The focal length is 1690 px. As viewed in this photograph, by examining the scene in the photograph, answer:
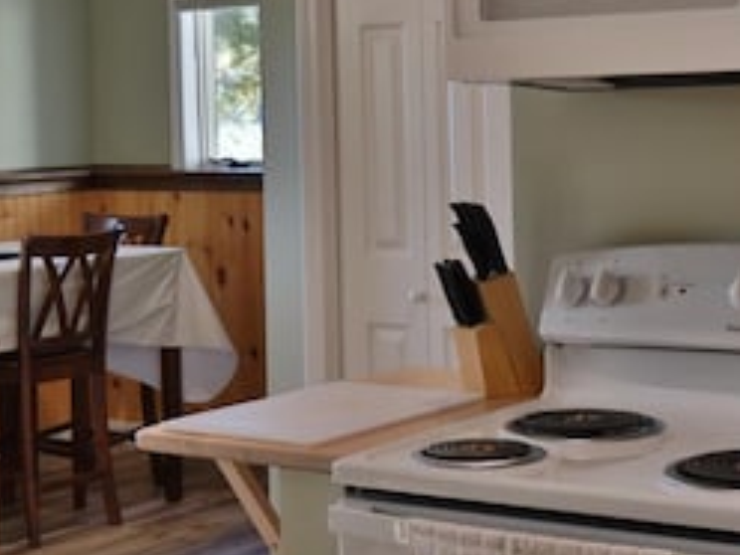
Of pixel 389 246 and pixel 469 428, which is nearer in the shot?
pixel 469 428

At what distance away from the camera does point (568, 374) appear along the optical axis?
2640mm

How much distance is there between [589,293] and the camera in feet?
8.65

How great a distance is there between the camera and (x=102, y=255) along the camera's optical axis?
552 centimetres

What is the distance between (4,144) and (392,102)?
131 inches

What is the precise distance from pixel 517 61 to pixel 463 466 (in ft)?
2.15

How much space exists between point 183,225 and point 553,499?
17.1 feet

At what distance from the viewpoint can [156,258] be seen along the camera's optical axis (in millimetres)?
5972

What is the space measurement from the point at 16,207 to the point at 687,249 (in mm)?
5035

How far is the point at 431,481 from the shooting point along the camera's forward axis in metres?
2.15

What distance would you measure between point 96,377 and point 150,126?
199 cm

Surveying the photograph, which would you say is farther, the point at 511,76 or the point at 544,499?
the point at 511,76

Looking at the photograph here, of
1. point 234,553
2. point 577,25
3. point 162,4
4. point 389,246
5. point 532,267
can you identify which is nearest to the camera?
point 577,25

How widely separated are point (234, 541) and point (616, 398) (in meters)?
2.96

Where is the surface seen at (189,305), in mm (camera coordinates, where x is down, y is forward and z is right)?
(98, 6028, -637)

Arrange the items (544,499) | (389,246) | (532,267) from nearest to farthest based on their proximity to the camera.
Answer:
(544,499), (532,267), (389,246)

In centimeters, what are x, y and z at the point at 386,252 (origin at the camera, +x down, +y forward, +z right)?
(-7, 436, 4)

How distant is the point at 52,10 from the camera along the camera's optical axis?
7.42 meters

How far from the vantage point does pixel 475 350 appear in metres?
2.73

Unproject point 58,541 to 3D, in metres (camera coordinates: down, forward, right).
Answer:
(0.83, 5.45, -0.98)

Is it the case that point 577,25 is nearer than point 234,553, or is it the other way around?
point 577,25

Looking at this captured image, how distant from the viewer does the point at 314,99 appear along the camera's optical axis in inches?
173

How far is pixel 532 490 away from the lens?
80.6 inches
